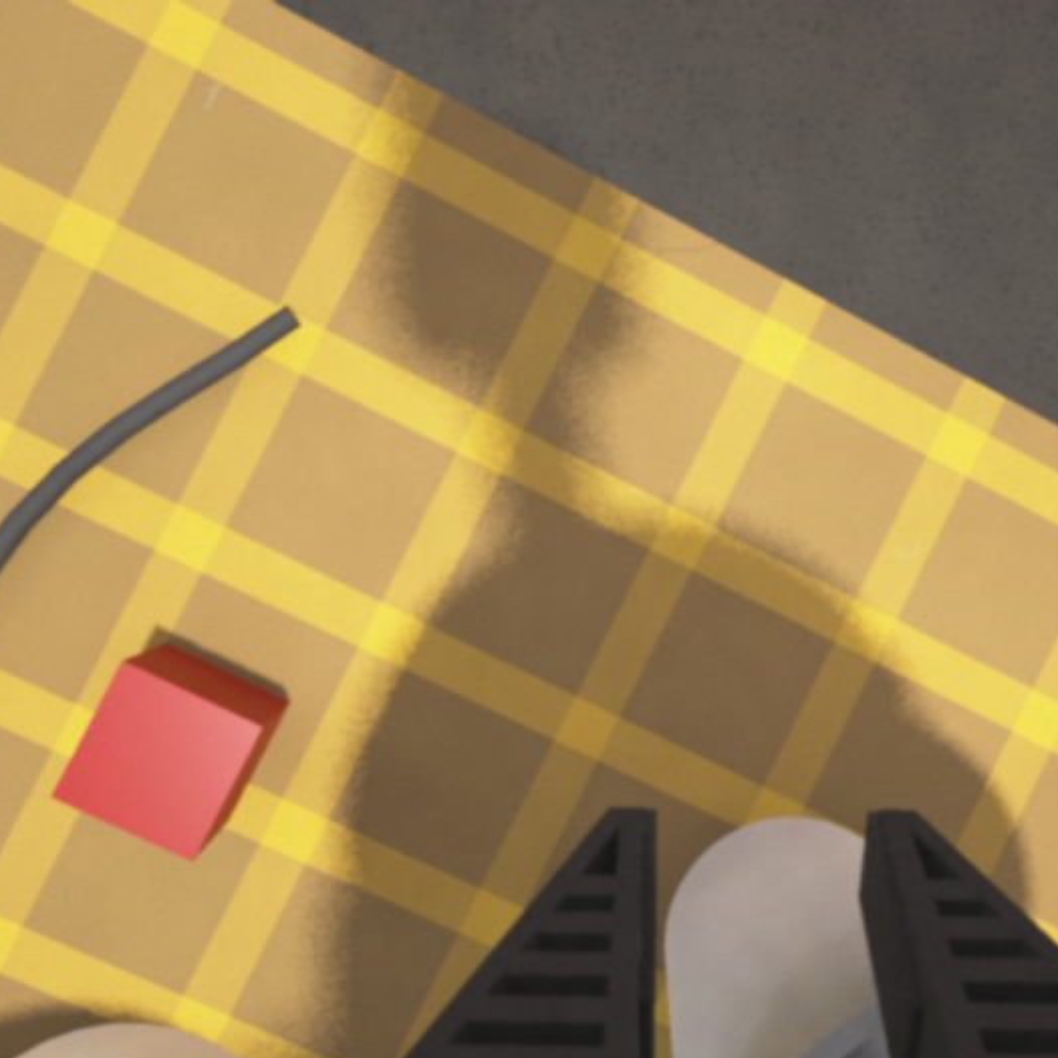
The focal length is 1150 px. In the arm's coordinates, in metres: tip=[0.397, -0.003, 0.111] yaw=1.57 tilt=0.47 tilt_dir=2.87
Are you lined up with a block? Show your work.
Block: at (170, 750)
Going straight down, the gripper lands at: (654, 707)
Error right in the image ≈ -0.081 m
Error up in the image ≈ -0.002 m
Image right, in the arm's axes = (cos(yaw), sin(yaw)) = (cos(1.57), sin(1.57)) = (0.001, 1.000)
Image up, in the arm's axes = (-sin(yaw), cos(yaw)) = (-1.000, 0.001)
Move = error right × image right + error up × image up = -0.081 × (0.001, 1.000) + (-0.002) × (-1.000, 0.001) = (0.002, -0.081) m
New position = tip + move = (0.397, -0.003) + (0.002, -0.081) = (0.399, -0.084) m
Distance to move = √(0.002² + (-0.081)²) = 0.081 m
Lined up (within 0.02 m)? 0.081 ≥ 0.02, so no
